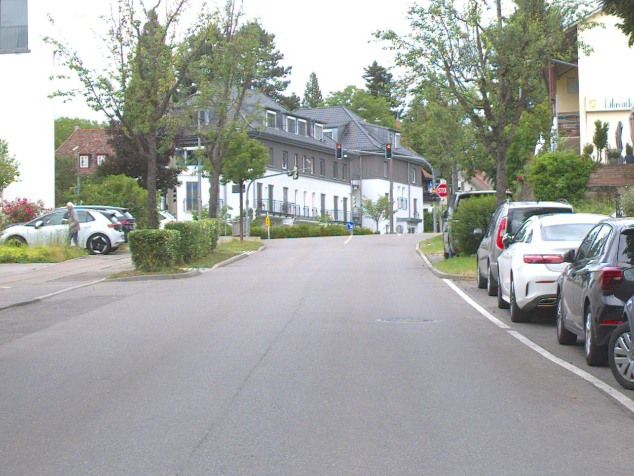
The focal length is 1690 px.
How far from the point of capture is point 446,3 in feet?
128

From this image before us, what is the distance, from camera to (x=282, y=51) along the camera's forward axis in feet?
180

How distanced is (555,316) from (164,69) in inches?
685

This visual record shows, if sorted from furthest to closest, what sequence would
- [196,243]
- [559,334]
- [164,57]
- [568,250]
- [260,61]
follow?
[260,61] > [196,243] > [164,57] > [568,250] > [559,334]

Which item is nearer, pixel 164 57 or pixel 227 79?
pixel 164 57

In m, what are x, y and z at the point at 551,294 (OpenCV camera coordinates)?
(2.97, 0.71, 21.34)

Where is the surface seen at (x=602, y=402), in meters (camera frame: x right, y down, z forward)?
(2.21, 1.27, 13.04)

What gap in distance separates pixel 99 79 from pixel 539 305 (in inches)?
768

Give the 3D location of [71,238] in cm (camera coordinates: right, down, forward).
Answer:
(-750, 0, 5188)

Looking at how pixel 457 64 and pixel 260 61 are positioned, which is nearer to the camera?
pixel 457 64

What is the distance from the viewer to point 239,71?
176 feet

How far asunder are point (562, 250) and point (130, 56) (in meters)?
19.2

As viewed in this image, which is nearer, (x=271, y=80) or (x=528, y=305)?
(x=528, y=305)

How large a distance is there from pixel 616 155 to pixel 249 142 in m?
15.5

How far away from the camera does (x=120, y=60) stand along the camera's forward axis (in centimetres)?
3799

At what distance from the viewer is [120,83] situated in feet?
128

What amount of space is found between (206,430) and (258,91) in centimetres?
4498

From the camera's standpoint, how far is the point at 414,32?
129 feet

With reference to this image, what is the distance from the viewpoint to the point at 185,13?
37.6 metres

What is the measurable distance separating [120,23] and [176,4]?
190 cm

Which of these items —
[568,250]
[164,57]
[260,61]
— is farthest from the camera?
[260,61]

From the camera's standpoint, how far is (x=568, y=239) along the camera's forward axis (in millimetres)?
21573

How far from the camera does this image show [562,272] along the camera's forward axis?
21224mm
